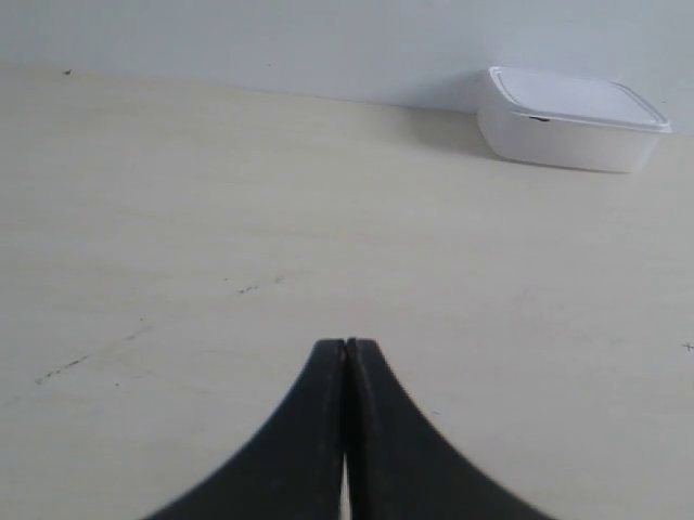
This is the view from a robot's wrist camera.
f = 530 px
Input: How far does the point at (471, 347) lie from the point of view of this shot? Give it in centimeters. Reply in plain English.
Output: Looking through the camera, the point at (471, 347) is about 35.7 centimetres away.
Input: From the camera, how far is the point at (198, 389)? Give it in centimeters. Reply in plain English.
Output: The range from the camera to the point at (198, 389) is 30.3 centimetres.
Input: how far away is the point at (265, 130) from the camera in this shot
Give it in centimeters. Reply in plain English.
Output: In camera coordinates, the point at (265, 130) has a depth of 56.9 centimetres.
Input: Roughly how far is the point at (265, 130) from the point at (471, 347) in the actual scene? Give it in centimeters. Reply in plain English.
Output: The distance separating the point at (265, 130) and the point at (471, 347) is roughly 33.0 centimetres.
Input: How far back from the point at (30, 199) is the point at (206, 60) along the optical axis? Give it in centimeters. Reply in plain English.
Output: Along the optical axis, the point at (206, 60) is offset behind the point at (30, 199) by 20.0 centimetres.
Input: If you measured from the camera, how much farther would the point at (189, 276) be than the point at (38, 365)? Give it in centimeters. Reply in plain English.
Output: Relative to the point at (38, 365), the point at (189, 276) is further back by 7.3 centimetres.
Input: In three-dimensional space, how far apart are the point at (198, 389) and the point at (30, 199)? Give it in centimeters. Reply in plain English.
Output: The straight-line distance between the point at (198, 389) and the point at (30, 199) is 23.2 centimetres.
